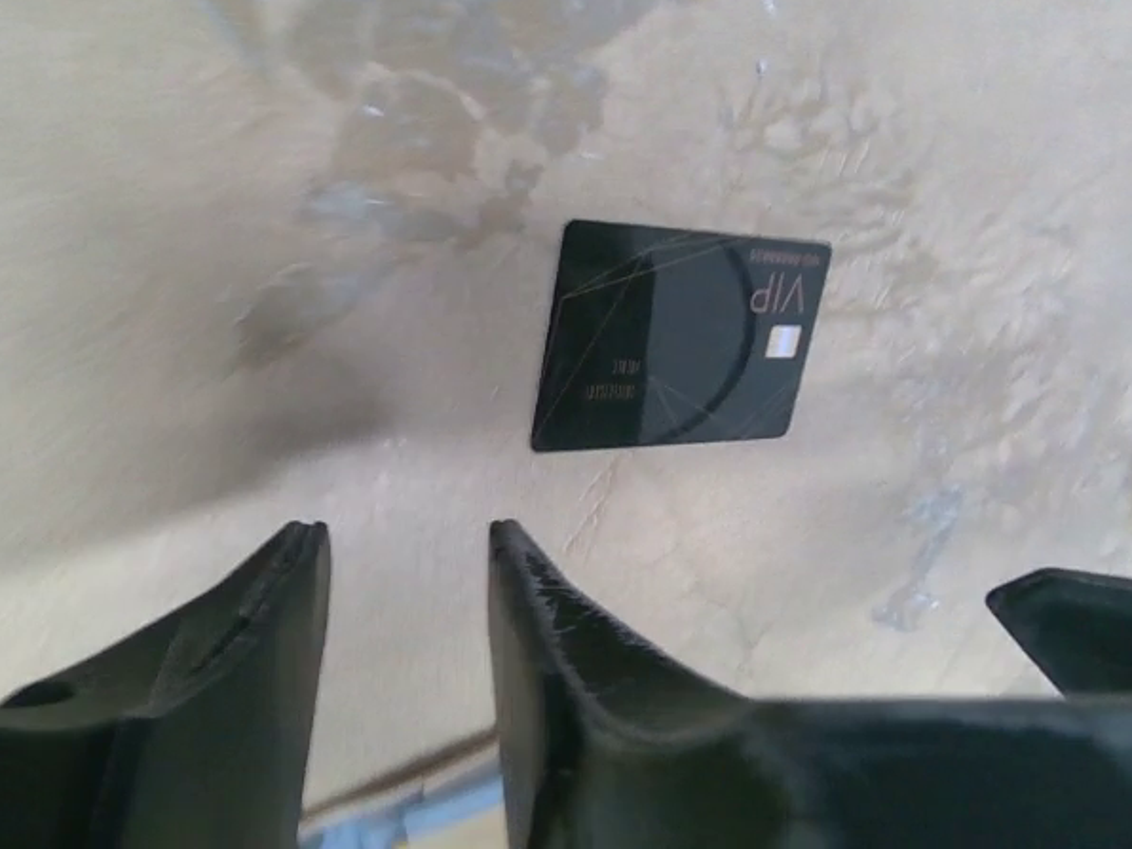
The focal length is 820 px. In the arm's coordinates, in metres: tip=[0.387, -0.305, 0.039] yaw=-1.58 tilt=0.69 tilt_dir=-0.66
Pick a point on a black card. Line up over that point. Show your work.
Black card: pixel (686, 306)
Where the gripper would land: (356, 489)
Gap right in the image ~ 0.084 m
Gap up in the image ~ 0.033 m
Image right, in the arm's axes = (cos(yaw), sin(yaw)) = (cos(-1.58), sin(-1.58)) = (-0.009, -1.000)
Image up, in the arm's axes = (-sin(yaw), cos(yaw)) = (1.000, -0.009)
Move = gap right * image right + gap up * image up = 0.084 * (-0.009, -1.000) + 0.033 * (1.000, -0.009) = (0.032, -0.084) m
Target = tip + move = (0.387, -0.305) + (0.032, -0.084) = (0.419, -0.389) m
Distance to move = sqrt(0.032**2 + (-0.084)**2) = 0.090 m
Lined up to begin with (within 0.02 m)? 0.090 >= 0.02, so no
